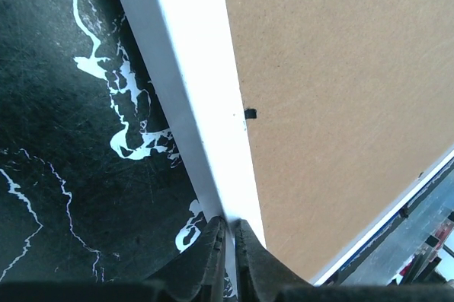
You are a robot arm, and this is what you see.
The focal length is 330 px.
Q1. Lateral offset, tool tip to the brown backing board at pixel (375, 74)? Answer in a sentence.
A1. The left/right displacement of the brown backing board relative to the tool tip is 7 cm to the right.

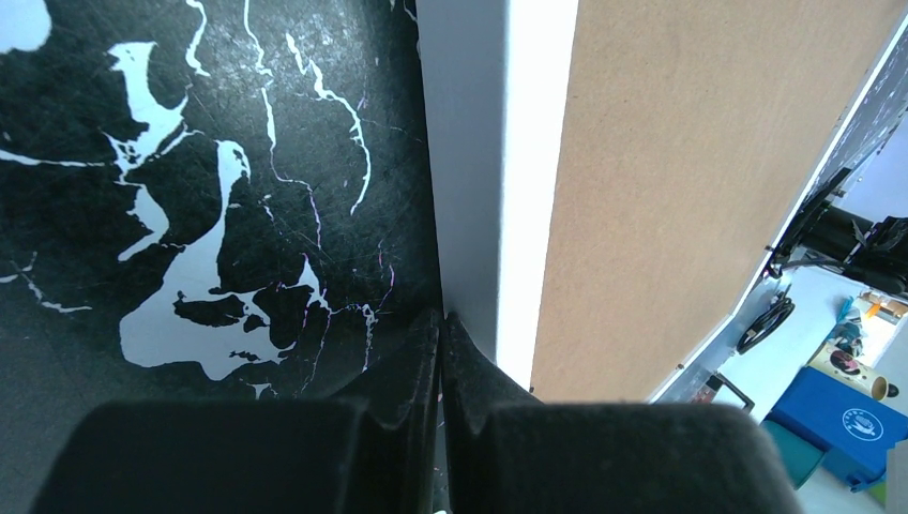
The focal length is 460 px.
Q2. Lateral offset, tool tip to the brown backing board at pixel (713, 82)? Answer in a sentence.
A2. The left/right displacement of the brown backing board relative to the tool tip is 10 cm to the right.

